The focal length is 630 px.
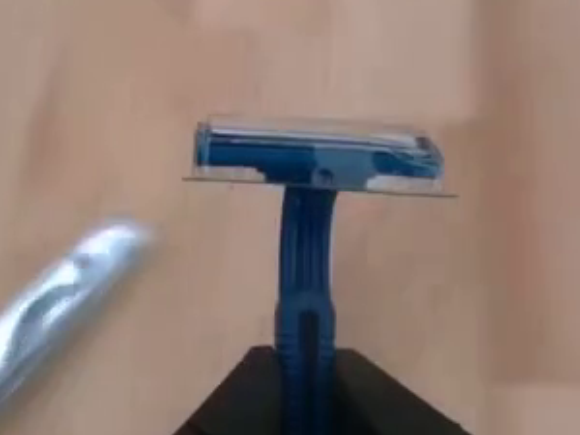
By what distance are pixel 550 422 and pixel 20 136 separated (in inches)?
6.78

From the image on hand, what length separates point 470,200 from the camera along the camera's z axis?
180mm

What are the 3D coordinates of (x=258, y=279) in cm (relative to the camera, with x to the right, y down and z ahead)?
(-0.9, 1.7, 17.2)

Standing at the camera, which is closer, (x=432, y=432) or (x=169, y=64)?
(x=432, y=432)

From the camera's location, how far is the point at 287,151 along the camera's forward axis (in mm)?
98

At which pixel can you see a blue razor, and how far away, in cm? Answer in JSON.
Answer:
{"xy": [306, 232], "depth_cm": 10.2}

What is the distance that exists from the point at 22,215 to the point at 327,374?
4.93 inches

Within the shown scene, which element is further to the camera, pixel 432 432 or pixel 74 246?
pixel 74 246

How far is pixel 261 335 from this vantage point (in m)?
0.165

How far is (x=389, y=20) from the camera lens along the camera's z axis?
0.687ft

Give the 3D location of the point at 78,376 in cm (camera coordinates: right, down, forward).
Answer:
(-5.6, 4.2, 16.1)

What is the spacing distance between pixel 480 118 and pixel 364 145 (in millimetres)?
103

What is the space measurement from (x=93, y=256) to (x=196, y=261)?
2.8 centimetres

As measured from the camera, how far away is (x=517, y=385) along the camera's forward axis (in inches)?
6.17

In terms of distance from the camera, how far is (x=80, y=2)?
219mm

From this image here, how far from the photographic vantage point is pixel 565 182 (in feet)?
0.594

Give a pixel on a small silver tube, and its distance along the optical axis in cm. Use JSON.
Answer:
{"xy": [28, 339], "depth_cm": 15.7}

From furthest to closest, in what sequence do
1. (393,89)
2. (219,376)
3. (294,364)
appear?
1. (393,89)
2. (219,376)
3. (294,364)

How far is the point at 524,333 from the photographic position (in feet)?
0.533
